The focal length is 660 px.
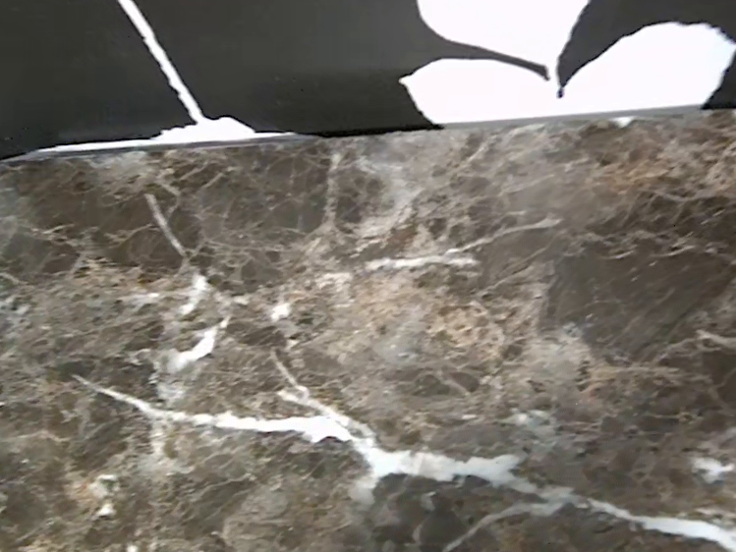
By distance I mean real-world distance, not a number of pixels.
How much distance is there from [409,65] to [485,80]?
3.3 cm

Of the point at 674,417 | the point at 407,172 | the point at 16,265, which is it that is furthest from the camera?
the point at 16,265

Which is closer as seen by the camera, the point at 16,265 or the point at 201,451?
the point at 201,451

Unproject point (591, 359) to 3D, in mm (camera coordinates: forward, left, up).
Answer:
(237, -84, -30)

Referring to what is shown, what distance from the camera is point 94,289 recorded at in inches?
12.73

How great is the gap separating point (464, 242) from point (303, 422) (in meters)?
0.10

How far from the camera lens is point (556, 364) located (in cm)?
24.0

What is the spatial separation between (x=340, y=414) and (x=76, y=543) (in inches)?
4.49

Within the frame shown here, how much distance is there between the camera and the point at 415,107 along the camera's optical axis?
1.006ft

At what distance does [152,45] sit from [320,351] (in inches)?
5.58

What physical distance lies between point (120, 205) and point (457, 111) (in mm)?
168

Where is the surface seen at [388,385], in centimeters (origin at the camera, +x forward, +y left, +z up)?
(25.7, -0.9, -4.1)

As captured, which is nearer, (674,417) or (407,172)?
(674,417)

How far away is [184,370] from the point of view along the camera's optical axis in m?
0.29

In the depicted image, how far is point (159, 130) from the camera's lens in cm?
35.3

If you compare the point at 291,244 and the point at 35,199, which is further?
the point at 35,199

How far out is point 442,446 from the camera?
0.24 m

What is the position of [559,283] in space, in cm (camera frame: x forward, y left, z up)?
(25.5, -7.7, -0.3)

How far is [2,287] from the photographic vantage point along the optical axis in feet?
1.12

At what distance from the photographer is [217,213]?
1.060 feet

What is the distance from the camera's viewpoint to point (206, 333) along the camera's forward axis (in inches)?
11.56

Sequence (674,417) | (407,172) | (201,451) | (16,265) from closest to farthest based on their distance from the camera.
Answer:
(674,417), (201,451), (407,172), (16,265)

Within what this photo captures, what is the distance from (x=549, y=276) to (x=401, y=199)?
7.5 centimetres
